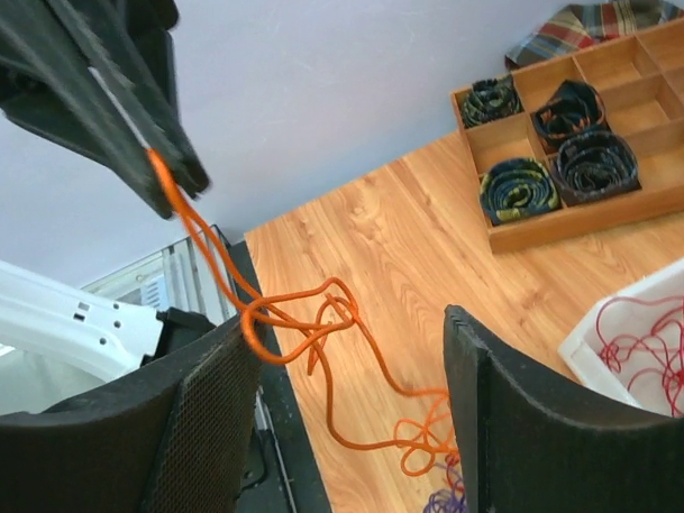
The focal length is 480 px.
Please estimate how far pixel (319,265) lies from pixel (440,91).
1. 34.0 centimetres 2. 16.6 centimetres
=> 1. 34.0 centimetres
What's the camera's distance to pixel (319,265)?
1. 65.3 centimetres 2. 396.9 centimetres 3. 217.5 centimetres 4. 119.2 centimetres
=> 1. 65.3 centimetres
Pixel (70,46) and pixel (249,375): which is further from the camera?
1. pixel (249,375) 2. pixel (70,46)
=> 1. pixel (249,375)
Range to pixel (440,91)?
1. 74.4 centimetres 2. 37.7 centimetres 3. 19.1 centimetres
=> 1. 74.4 centimetres
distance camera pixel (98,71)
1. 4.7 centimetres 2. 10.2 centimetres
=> 2. 10.2 centimetres
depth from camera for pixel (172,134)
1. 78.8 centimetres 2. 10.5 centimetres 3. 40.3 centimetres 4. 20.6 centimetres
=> 2. 10.5 centimetres
